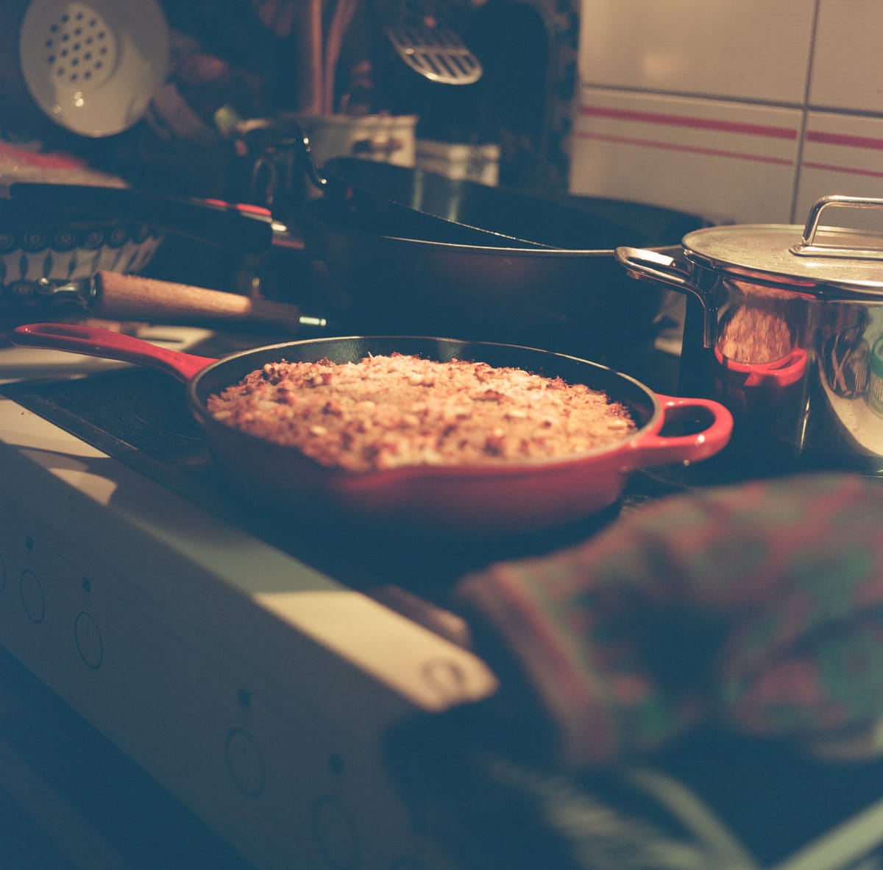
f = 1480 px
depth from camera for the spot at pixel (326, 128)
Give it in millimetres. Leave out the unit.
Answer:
1206
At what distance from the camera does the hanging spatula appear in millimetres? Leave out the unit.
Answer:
1285
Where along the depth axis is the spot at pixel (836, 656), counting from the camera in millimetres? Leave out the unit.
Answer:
683
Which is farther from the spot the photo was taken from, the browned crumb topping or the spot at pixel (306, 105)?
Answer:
spot at pixel (306, 105)
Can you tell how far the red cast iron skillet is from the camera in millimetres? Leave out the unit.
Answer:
745
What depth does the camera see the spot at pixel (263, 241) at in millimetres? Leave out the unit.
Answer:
1062
